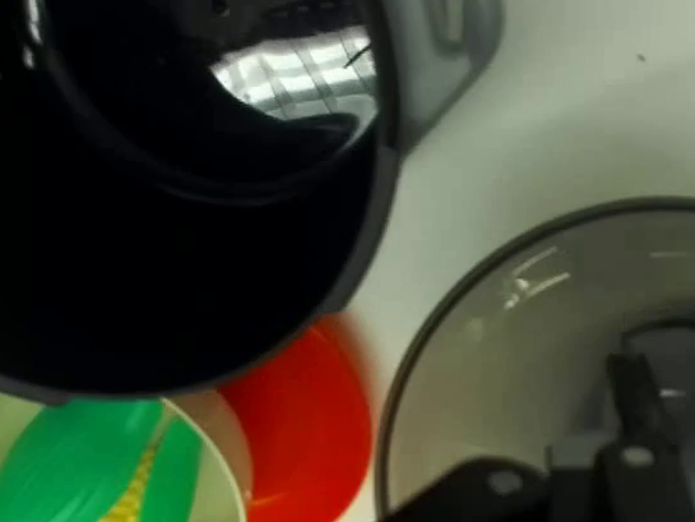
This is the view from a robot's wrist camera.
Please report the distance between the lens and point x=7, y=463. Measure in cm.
approximately 23.9 centimeters
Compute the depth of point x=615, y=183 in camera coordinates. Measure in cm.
approximately 22.1 centimeters
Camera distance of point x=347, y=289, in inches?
approximately 6.2 inches
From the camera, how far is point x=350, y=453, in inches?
approximately 10.2 inches
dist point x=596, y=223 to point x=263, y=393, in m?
approximately 0.118 meters
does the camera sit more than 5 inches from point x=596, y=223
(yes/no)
yes
